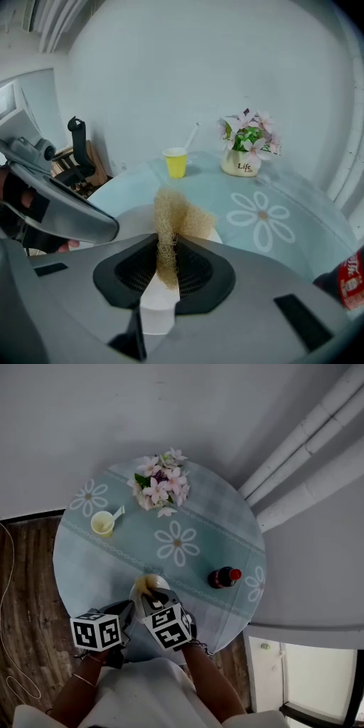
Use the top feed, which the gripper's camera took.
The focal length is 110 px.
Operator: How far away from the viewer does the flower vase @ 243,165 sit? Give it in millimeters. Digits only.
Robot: 297
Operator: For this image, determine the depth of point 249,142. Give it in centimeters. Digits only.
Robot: 22.0
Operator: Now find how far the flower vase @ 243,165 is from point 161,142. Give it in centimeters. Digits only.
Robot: 68.9
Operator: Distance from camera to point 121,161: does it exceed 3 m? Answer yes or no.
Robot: No.
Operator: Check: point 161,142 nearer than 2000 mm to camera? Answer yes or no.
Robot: Yes.
